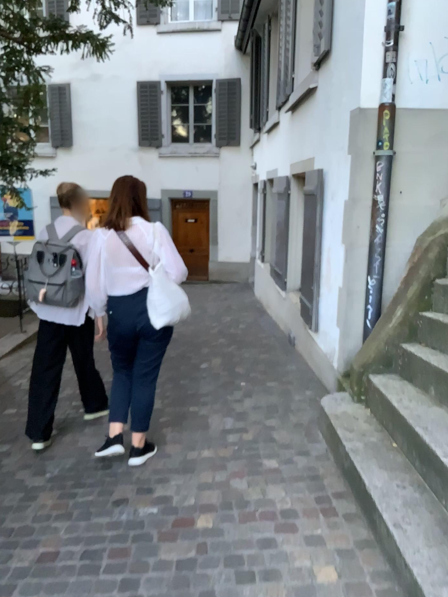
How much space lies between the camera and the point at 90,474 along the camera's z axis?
9.73 feet

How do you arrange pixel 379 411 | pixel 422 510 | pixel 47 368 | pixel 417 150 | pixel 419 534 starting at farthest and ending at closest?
1. pixel 417 150
2. pixel 47 368
3. pixel 379 411
4. pixel 422 510
5. pixel 419 534

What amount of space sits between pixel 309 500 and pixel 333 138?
2702 mm

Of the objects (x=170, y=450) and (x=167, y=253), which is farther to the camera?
(x=170, y=450)

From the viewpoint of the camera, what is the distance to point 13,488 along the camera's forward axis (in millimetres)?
2836

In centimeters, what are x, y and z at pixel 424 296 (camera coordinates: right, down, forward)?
(127, -1, 327)

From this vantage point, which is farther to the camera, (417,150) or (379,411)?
(417,150)

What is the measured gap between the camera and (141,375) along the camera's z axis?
3.04m

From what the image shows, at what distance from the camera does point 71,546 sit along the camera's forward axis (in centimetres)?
232

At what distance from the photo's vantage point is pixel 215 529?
2402 millimetres

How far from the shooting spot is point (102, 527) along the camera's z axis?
96.7 inches

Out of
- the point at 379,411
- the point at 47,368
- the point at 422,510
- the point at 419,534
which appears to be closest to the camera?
the point at 419,534

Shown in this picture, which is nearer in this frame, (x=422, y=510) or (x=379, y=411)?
(x=422, y=510)

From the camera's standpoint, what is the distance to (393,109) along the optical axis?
342 cm

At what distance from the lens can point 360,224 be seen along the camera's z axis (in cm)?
383

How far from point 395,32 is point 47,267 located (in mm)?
2693

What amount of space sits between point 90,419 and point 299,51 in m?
3.83

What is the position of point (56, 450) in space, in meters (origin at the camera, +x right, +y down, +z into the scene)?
(-1.07, 0.97, 3.31)

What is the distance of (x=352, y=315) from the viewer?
12.7ft

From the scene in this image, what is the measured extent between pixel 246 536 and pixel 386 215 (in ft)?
7.45

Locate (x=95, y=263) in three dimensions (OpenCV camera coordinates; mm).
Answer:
(-760, -210, 3050)

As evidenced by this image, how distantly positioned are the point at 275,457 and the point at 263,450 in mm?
122

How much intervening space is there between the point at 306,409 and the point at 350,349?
1.82 ft
